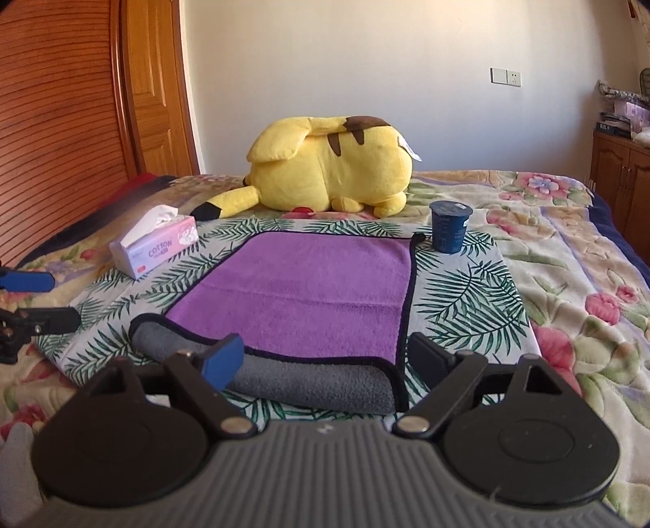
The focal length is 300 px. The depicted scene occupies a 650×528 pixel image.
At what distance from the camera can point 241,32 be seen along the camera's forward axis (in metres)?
1.340

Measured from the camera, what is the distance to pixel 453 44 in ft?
3.653

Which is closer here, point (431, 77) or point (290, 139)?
point (290, 139)

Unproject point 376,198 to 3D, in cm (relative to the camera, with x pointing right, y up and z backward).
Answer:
(10.8, 14.9, -63.5)

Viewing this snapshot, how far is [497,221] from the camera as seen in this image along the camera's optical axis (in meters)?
0.561

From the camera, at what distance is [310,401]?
0.719 ft

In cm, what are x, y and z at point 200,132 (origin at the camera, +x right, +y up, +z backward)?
(-86.0, 91.4, -177.3)

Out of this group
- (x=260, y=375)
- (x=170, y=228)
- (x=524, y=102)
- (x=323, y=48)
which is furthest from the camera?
(x=323, y=48)

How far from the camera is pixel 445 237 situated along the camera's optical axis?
0.420 metres

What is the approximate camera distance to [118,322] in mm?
323

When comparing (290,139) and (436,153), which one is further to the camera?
(436,153)

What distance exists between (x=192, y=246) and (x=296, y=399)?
40.6 cm

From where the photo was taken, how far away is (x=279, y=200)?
0.657 meters

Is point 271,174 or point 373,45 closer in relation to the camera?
point 271,174

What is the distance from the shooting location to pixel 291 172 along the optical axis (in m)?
0.632

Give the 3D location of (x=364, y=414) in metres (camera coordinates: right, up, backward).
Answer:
(0.029, -0.117, -0.216)

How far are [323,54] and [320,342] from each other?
5.267ft

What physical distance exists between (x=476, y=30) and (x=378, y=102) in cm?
70.0

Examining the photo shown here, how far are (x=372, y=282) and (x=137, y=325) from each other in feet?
0.937

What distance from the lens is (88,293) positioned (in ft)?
1.321

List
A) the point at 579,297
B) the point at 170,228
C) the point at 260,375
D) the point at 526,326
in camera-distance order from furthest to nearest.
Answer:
the point at 170,228, the point at 579,297, the point at 526,326, the point at 260,375

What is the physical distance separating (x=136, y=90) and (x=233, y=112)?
2.116 ft

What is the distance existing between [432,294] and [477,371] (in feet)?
0.934
